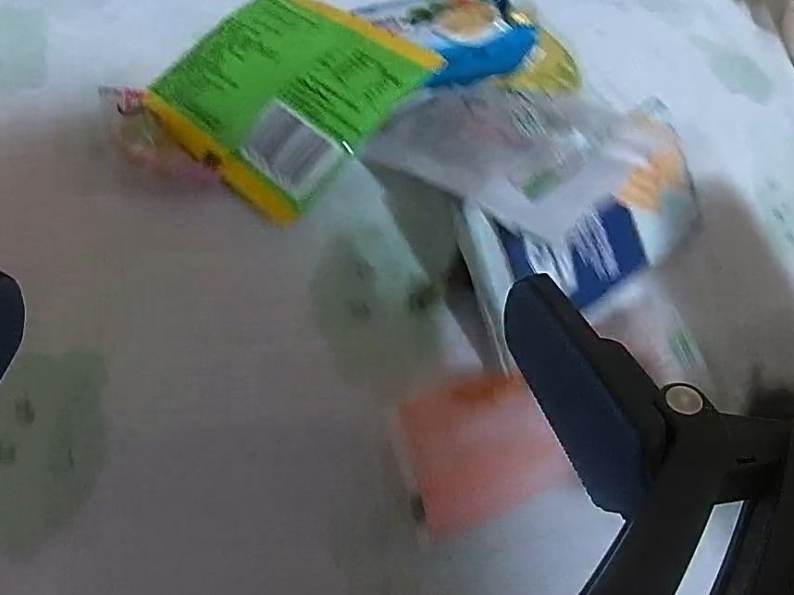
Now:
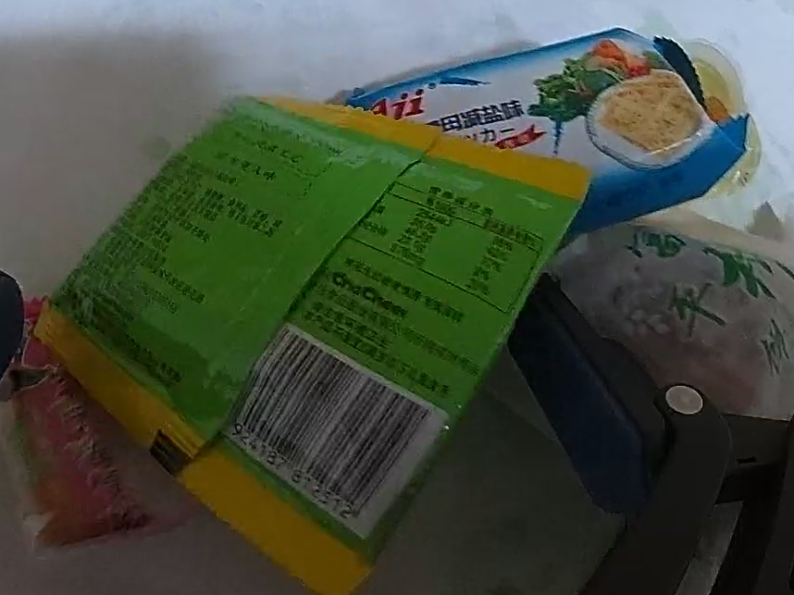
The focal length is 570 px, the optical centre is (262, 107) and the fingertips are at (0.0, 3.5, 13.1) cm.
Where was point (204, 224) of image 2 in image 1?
[241, 52]
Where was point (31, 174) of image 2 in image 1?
[127, 43]
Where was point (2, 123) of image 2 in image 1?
[111, 20]
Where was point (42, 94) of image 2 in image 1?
[136, 8]
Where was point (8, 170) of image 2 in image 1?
[113, 41]
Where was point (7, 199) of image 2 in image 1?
[111, 53]
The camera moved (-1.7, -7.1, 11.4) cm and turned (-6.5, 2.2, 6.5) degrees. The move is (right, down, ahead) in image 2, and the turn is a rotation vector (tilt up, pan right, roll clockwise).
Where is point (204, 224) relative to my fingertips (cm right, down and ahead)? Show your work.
In image 1: (241, 52)
Lens distortion: small
Corrected for the turn = (241, 52) rotated by (6.5, -2.2, -6.5) degrees = (209, -10)
Shift in y = -10 − 224 = -234 px
Pixels from centre = -10 − 107 = -117 px
Depth = (focal length × move down − pixels from centre × move ahead) ÷ shift = (570 × (-7.1) − (-117) × 11.4) ÷ (-234) = (-4047 − (-1333.8)) ÷ (-234) = -2713.2 ÷ (-234) = 11.6 cm
Right of the camera = (x − centre x) × depth ÷ focal length = (204 − 262) × 11.6 ÷ 570 = -1.2 cm
Down from the camera = (y − centre y) × depth ÷ focal length = (224 − 107) × 11.6 ÷ 570 = 2.4 cm
From the fingertips = (right, down, depth) − fingertips = (-1.2, 2.4, 11.6) − (0.0, 3.5, 13.1) = (-1.2, -1.1, -1.5) cm
If I closed now, would that point be between the fingertips? maybe
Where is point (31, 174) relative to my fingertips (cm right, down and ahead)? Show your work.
In image 1: (127, 43)
Lens distortion: small
Corrected for the turn = (127, 43) rotated by (6.5, -2.2, -6.5) degrees = (91, -7)
Shift in y = -7 − 174 = -181 px
Pixels from centre = -7 − 107 = -114 px
Depth = (focal length × move down − pixels from centre × move ahead) ÷ shift = (570 × (-7.1) − (-114) × 11.4) ÷ (-181) = (-4047 − (-1299.6)) ÷ (-181) = -2747.4 ÷ (-181) = 15.2 cm
Right of the camera ≈ -6.6 cm
Down from the camera ≈ 1.9 cm
From the fingertips = (right, down, depth) − fingertips = (-6.6, 1.9, 15.2) − (0.0, 3.5, 13.1) = (-6.6, -1.6, 2.1) cm
If I closed now, would that point be between the fingertips? no
